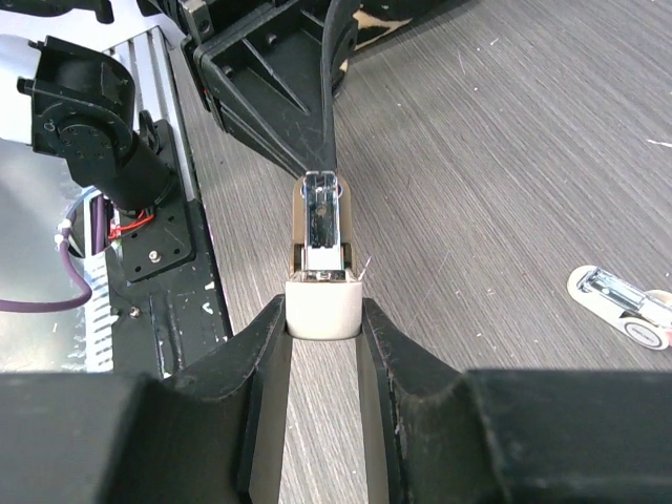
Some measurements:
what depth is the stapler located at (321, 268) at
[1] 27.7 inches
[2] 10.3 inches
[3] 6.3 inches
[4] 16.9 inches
3

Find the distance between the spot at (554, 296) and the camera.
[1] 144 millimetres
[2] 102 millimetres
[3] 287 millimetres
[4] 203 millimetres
3

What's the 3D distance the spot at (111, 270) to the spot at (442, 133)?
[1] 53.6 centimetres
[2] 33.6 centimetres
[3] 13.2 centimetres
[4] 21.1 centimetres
2

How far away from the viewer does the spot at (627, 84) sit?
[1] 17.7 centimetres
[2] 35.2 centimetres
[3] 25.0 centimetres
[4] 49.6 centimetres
2

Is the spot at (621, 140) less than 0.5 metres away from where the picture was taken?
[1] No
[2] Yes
2

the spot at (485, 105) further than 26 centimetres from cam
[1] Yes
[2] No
1

